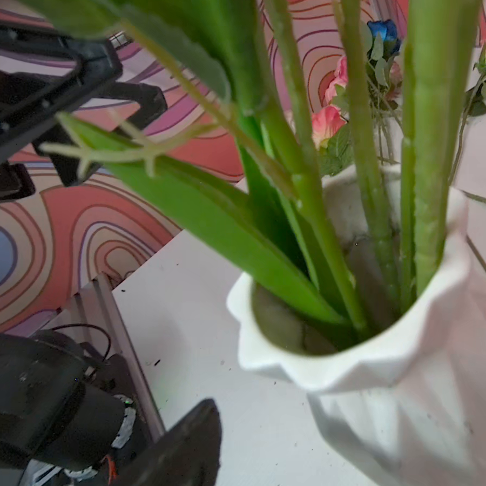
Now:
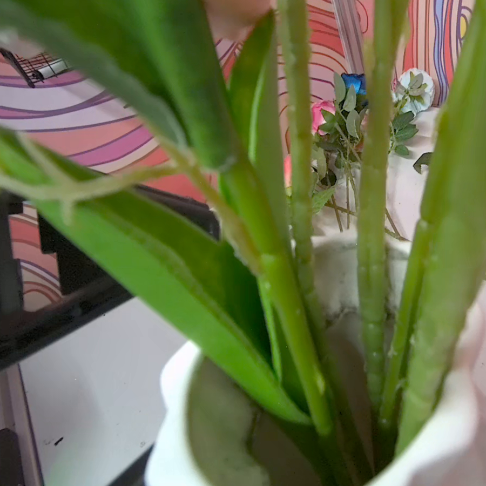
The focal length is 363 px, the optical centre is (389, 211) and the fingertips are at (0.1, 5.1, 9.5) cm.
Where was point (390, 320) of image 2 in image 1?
[395, 235]
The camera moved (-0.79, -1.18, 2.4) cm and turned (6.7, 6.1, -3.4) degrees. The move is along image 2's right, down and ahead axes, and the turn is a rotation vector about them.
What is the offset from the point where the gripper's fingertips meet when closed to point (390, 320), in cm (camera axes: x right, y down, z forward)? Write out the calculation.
Match in image 1: (395, 235)
Lens distortion: small, but non-square pixels can throw off triangulation
Depth by eye ≈ 8.9 cm
Right of the camera ≈ 0.0 cm
Down from the camera ≈ 2.5 cm
From the fingertips = (right, down, depth) - fingertips = (0.0, 2.5, 8.9) - (0.1, 5.1, 9.5) = (-0.1, -2.6, -0.6) cm
Between the fingers? no
